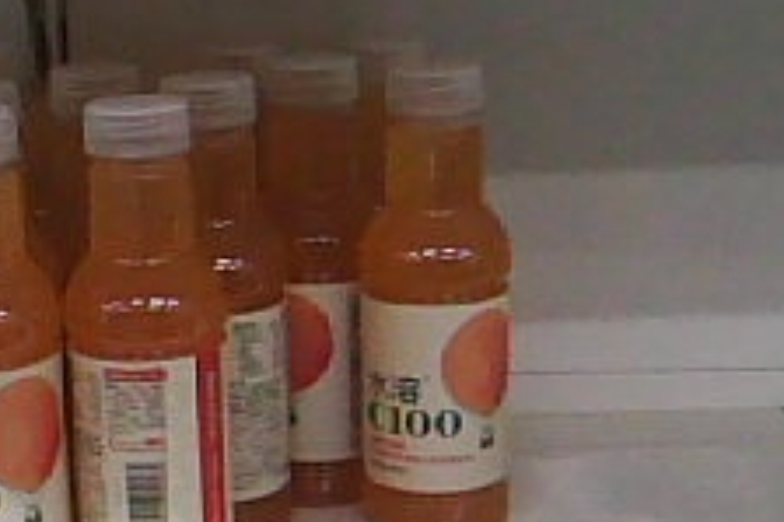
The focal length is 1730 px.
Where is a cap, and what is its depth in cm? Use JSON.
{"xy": [127, 124], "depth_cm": 63.1}
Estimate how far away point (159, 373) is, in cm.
64.4
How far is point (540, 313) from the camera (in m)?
0.874
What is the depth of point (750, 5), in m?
0.819
